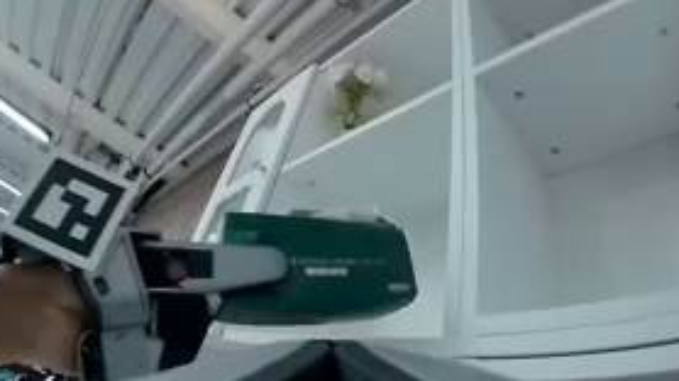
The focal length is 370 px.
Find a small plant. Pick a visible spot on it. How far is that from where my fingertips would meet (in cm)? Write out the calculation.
Where the fingertips would meet: pixel (313, 323), depth: about 10.7 cm
Small plant: pixel (360, 86), depth: about 82.7 cm
Ahead = object depth - fingertip depth = 82.7 - 10.7 = 72.0 cm
Right of the fingertips: about 6.1 cm
Down from the fingertips: about -19.8 cm
Straight-line distance = sqrt(ahead^2 + right^2 + down^2) = sqrt(72.0^2 + 6.1^2 + (-19.8)^2) = 74.9 cm
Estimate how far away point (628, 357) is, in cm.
17.4
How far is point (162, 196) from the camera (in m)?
3.328
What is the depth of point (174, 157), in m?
2.715
